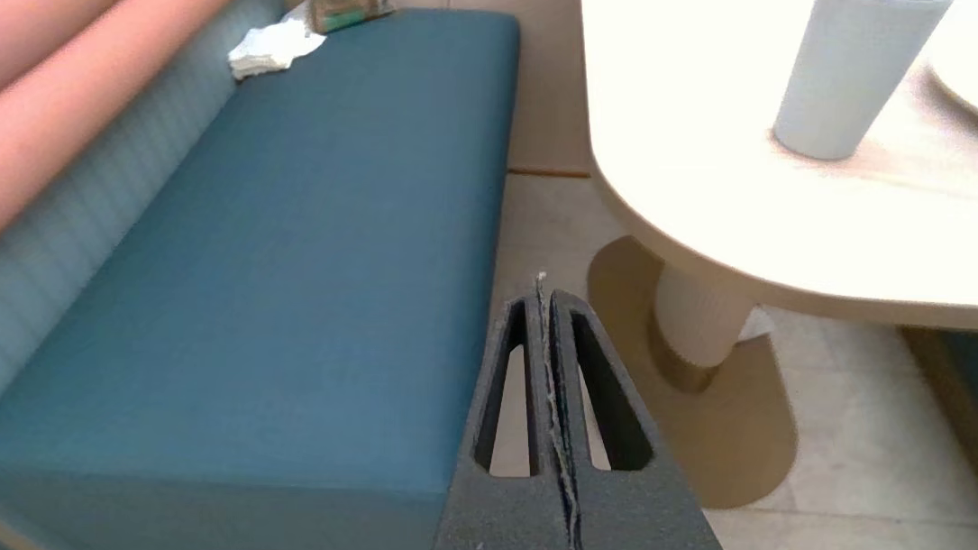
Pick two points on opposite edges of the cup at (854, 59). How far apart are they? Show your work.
True size ~ 6.9 cm
Opposite edges: (807, 28), (896, 87)
Size in pixels = sqrt((896 - 807)**2 + (87 - 28)**2) = 107 px
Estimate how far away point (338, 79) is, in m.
1.050
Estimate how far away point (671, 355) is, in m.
1.133
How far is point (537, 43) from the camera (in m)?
1.407
